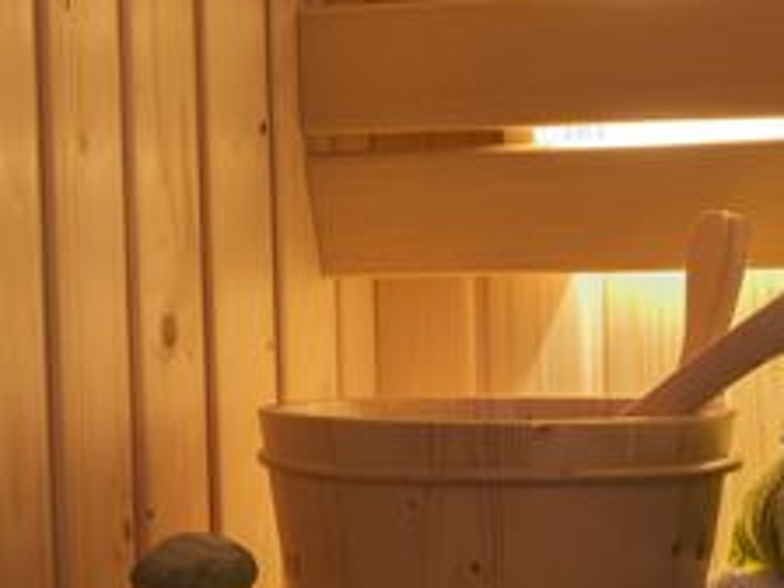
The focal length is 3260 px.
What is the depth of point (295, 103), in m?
2.18
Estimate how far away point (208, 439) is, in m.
2.03
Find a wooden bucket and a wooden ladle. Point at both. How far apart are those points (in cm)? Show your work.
Wooden bucket: pixel (495, 551), depth ≈ 179.9 cm
Wooden ladle: pixel (764, 344), depth ≈ 186.6 cm
Offset across the image ≈ 18.9 cm
Depth offset = 186.6 - 179.9 = 6.7 cm
Distance = √(offset across the image² + depth offset²) = √(18.9² + 6.7²) = 20.1 cm
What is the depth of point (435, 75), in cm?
215.2
